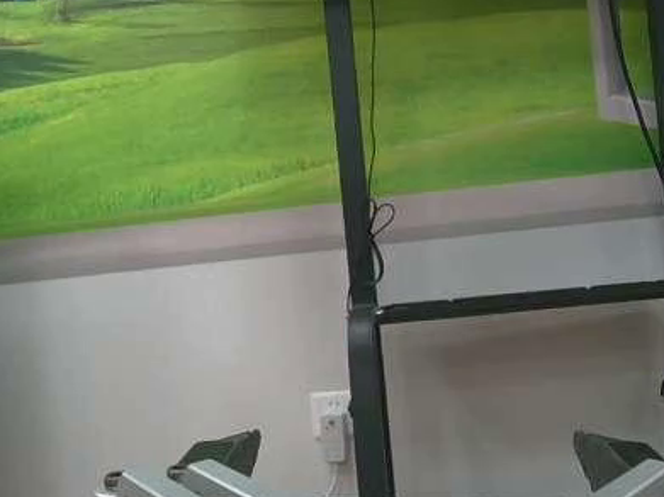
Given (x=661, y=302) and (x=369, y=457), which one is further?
(x=661, y=302)

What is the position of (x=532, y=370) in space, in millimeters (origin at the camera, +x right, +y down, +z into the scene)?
(357, 219, 1151)

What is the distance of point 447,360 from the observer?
1.18 meters

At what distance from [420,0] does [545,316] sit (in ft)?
1.99

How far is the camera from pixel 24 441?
130.3cm

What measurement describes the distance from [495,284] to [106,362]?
29.21 inches

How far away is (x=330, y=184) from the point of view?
4.016 ft

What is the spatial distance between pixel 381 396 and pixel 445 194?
42.3cm

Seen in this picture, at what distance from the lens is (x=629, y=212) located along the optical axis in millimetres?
1137

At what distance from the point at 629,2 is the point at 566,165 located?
0.998 feet

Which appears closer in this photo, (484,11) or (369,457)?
(369,457)

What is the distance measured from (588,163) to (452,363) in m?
0.43

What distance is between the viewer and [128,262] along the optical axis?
4.204 ft

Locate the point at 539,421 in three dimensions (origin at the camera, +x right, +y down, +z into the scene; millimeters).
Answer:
(370, 310, 1146)

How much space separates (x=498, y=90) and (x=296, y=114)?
0.37 meters

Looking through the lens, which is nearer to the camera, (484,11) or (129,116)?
(484,11)

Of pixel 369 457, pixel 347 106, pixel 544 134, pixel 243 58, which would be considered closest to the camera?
pixel 369 457

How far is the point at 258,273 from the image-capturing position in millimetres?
1239

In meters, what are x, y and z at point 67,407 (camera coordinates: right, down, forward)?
(-0.504, 0.307, 1.292)

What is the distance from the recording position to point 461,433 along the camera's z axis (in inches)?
45.99

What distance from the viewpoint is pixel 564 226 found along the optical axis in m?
1.15

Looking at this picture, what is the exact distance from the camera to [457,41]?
1196mm

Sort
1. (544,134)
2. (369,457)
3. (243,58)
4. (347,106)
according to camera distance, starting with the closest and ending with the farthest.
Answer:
(369,457), (347,106), (544,134), (243,58)
